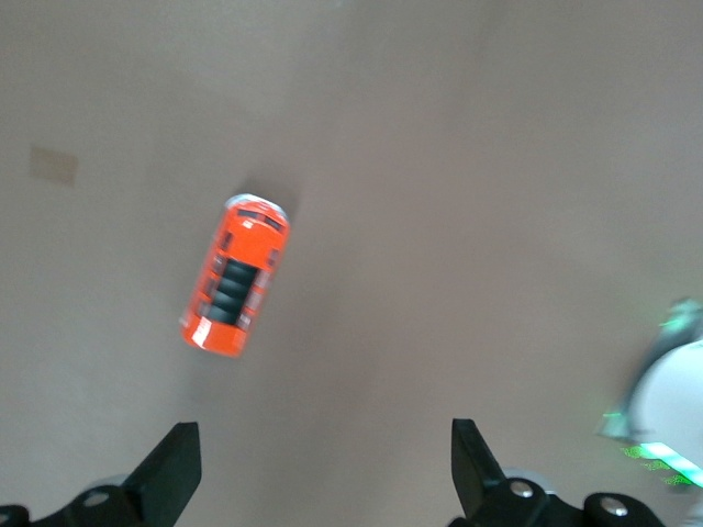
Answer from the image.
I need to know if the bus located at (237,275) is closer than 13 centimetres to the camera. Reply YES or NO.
NO.
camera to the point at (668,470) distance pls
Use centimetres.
Approximately 50.0 centimetres.
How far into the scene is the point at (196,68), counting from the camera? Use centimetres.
Around 31.4 centimetres.
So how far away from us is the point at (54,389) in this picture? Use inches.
The depth is 13.9 inches.
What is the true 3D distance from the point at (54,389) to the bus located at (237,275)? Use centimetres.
Estimated: 19.3 centimetres.
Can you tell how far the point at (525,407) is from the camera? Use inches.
That's 19.2 inches.
